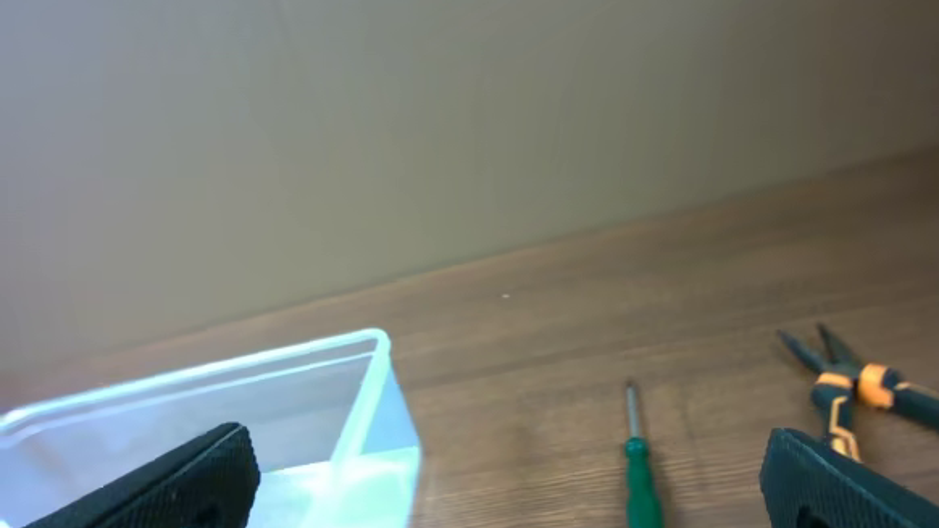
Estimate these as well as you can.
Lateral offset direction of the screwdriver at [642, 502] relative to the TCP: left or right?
Right.
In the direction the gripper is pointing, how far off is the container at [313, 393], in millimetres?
About 211 millimetres.
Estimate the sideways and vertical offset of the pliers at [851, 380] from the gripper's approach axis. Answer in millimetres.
Right 196 millimetres, then down 117 millimetres.
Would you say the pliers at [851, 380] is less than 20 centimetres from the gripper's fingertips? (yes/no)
No.
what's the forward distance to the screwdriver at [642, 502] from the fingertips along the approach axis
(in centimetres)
About 12.0 centimetres.
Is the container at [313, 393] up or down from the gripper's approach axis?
Down.
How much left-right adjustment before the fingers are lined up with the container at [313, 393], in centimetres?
Left 13.5 centimetres.
